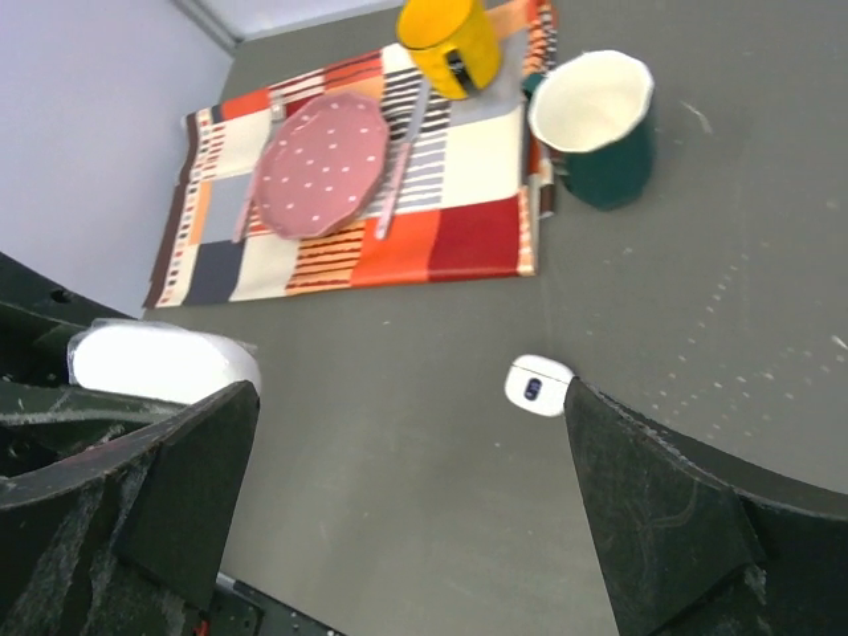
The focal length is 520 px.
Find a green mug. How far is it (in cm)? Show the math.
Pixel: (590, 113)
Opposite edges: (574, 60), (631, 202)
Span in the image = √((631 - 574)² + (202 - 60)²) = 153 px
Physical span ≈ 12.2 cm
Distance from the camera = focal length · physical span / span in the image = 520 · 12.2 / 153 = 41.5 cm
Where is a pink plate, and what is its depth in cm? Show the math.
Pixel: (319, 171)
Opposite edges: (277, 233), (370, 98)
Span in the image = √((370 - 277)² + (233 - 98)²) = 164 px
Physical span ≈ 19.4 cm
Distance from the camera = focal length · physical span / span in the image = 520 · 19.4 / 164 = 61.5 cm
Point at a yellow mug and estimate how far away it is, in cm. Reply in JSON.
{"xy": [448, 39], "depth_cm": 48.2}
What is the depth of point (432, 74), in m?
0.532
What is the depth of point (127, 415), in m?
0.181
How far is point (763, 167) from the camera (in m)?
0.407
